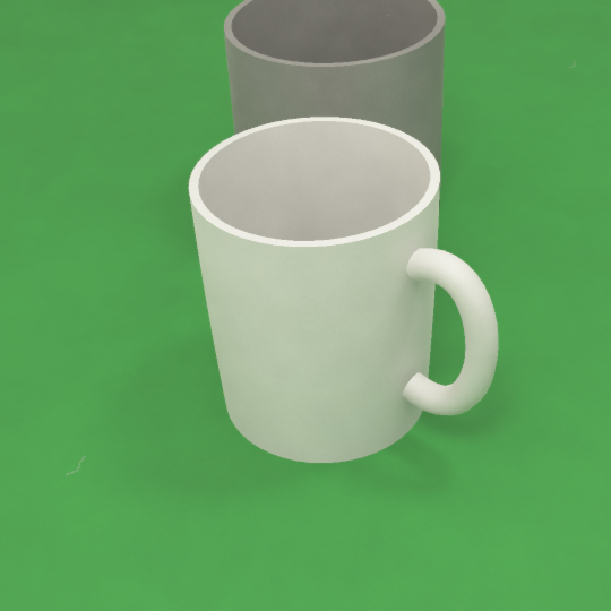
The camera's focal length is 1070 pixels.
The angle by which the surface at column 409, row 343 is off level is 88 deg.
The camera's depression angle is 37 deg.
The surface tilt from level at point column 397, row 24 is 90 deg.
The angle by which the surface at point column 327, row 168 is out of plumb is 1 deg.
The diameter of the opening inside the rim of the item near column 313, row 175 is 7.3 centimetres.
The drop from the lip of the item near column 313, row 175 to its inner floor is 8.6 centimetres.
